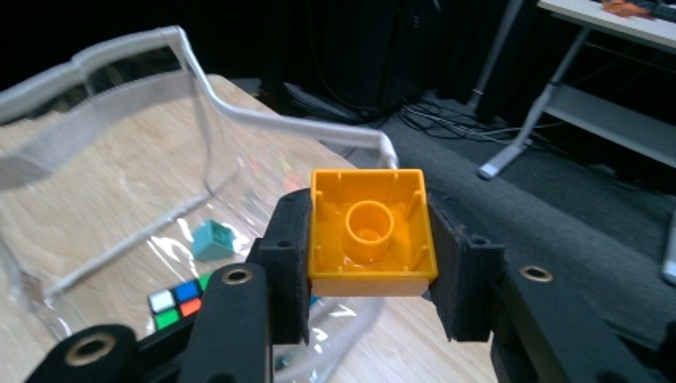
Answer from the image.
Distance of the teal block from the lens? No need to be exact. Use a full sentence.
The estimated depth of the teal block from the camera is 14 in.
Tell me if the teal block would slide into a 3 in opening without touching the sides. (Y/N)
Y
